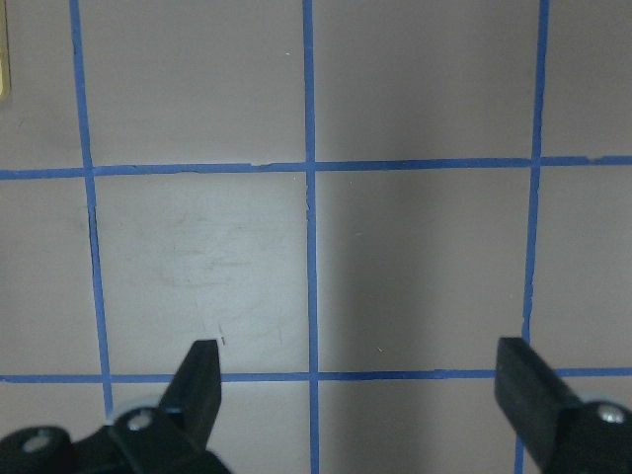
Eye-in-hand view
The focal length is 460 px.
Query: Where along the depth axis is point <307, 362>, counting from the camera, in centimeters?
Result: It's about 53 cm away.
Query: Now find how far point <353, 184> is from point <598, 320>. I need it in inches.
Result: My estimate is 12 in.
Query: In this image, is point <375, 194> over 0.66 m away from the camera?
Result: no
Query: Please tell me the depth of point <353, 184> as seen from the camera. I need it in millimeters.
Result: Looks like 497 mm.
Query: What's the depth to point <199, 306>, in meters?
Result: About 0.52 m.
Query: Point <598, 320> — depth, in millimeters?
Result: I'd say 516 mm.
